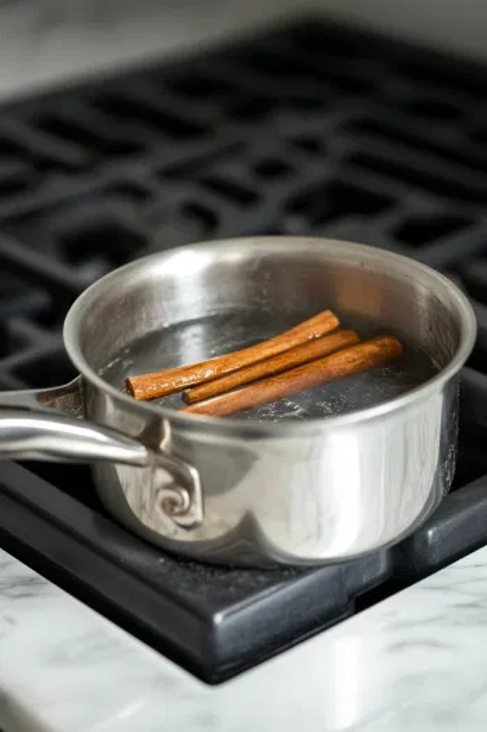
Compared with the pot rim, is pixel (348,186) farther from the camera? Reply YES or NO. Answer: YES
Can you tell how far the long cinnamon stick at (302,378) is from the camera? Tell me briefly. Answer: The z-distance from the camera to the long cinnamon stick at (302,378) is 891 millimeters.
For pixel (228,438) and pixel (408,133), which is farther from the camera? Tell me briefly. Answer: Between pixel (228,438) and pixel (408,133), the more distant from the lens is pixel (408,133).
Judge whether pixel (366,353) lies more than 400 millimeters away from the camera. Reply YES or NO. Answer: YES
